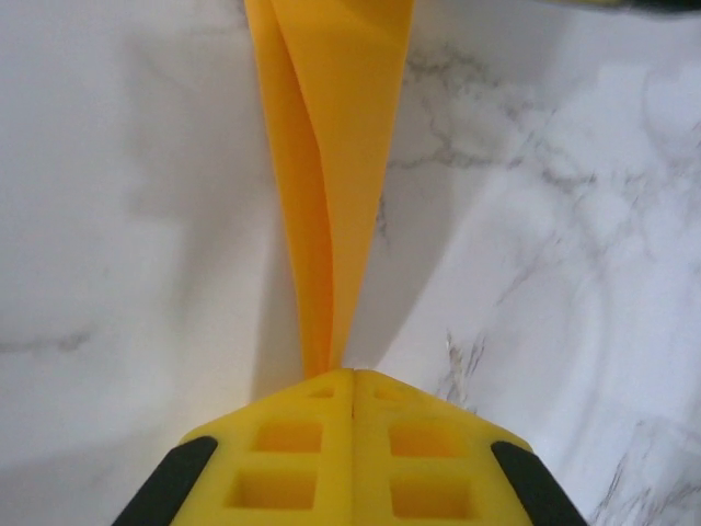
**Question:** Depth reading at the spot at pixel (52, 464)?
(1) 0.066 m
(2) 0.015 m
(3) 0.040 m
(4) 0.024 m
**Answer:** 1

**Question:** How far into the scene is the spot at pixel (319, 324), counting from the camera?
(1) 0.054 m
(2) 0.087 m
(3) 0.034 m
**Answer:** 2

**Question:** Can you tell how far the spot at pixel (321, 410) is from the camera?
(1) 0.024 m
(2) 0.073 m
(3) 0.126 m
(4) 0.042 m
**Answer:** 2

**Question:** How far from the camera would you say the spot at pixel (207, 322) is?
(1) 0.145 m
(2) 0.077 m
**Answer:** 2

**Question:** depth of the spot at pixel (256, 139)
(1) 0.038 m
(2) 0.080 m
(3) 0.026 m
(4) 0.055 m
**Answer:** 2

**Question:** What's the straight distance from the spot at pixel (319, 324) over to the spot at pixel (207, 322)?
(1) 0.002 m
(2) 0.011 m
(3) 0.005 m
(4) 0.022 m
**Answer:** 4

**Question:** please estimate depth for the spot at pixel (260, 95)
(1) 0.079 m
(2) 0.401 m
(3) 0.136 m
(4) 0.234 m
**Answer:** 1

